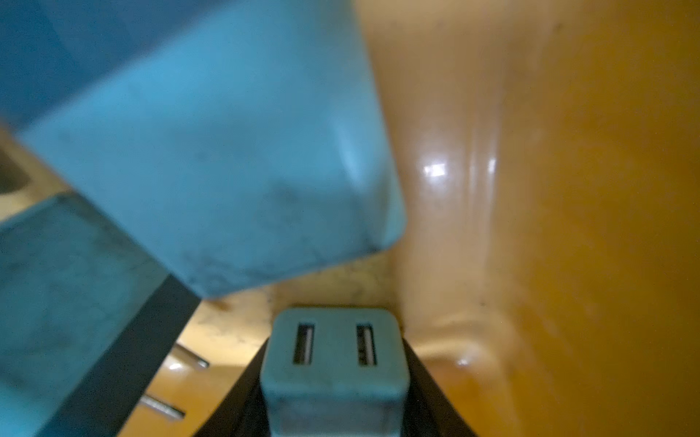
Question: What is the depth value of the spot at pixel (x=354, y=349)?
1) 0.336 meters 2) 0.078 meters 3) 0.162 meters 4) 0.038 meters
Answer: 2)

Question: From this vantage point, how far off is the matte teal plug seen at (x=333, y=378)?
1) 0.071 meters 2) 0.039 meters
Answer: 1)

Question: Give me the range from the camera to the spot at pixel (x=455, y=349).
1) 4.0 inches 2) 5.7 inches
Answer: 1)

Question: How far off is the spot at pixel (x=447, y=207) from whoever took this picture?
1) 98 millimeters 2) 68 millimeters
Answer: 2)

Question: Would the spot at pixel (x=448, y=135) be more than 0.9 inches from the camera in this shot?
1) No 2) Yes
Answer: 2)

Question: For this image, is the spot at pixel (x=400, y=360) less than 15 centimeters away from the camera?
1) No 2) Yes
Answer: 2)

